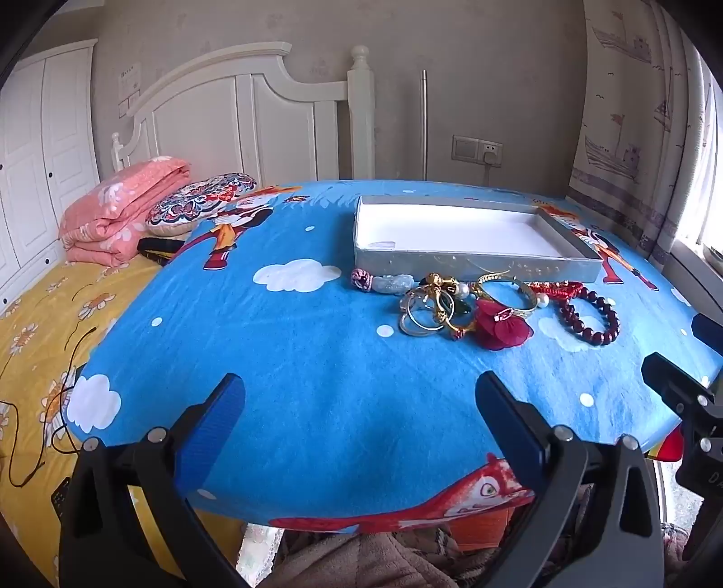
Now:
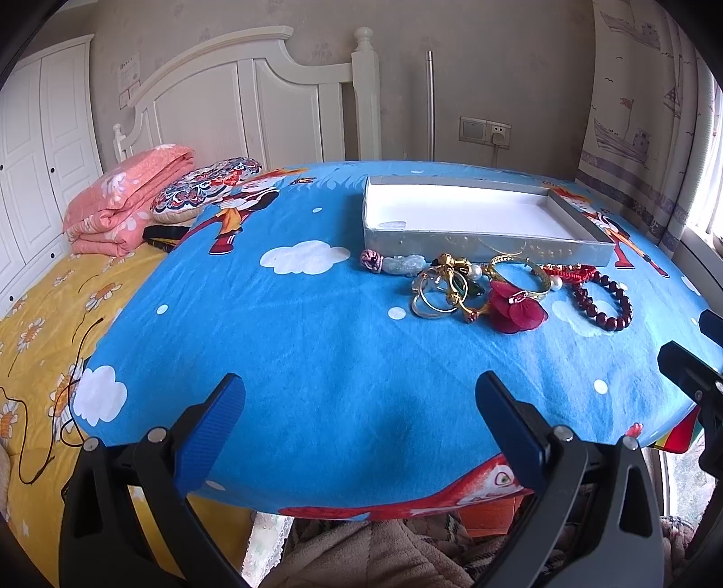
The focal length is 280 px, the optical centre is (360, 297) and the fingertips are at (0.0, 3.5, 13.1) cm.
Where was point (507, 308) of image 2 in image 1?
[493, 326]
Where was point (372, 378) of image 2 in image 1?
[361, 393]
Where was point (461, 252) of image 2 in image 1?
[449, 271]
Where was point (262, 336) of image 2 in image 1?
[254, 351]
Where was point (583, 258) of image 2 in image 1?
[570, 274]
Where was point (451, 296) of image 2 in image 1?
[438, 315]
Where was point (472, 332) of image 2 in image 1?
[459, 349]
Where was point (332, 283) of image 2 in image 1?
[323, 301]
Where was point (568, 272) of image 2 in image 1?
[555, 289]
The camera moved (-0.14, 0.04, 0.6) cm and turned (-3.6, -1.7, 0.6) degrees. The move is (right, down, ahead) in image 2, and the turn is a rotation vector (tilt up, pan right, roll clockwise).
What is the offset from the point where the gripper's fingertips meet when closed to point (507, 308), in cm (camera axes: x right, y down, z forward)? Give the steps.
Same point in image 1: (493, 326)
Lens distortion: too large to triangulate
Estimated depth ≈ 16.8 cm
Right of the camera ≈ 9.8 cm
Down from the camera ≈ 0.7 cm
From the fingertips = (right, down, depth) − fingertips = (9.8, 0.7, 16.8) − (0.0, 3.5, 13.1) = (9.8, -2.8, 3.7) cm
Would closing now pinch that exact spot? no
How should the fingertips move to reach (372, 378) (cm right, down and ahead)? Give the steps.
Same point in image 1: (361, 393)
Lens distortion: small
Corrected for the turn = (361, 393) rotated by (3.6, 1.7, -0.6) degrees = (370, 374)
Shift in y = 374 − 378 = -4 px, too small to triangulate
Estimated depth ≈ 15.8 cm
Right of the camera = (x − centre x) × depth ÷ focal length = (372 − 360) × 15.8 ÷ 280 = 0.7 cm
Down from the camera = (y − centre y) × depth ÷ focal length = (378 − 297) × 15.8 ÷ 280 = 4.6 cm
From the fingertips = (right, down, depth) − fingertips = (0.7, 4.6, 15.8) − (0.0, 3.5, 13.1) = (0.7, 1.1, 2.7) cm
Would closing now pinch that exact spot? no
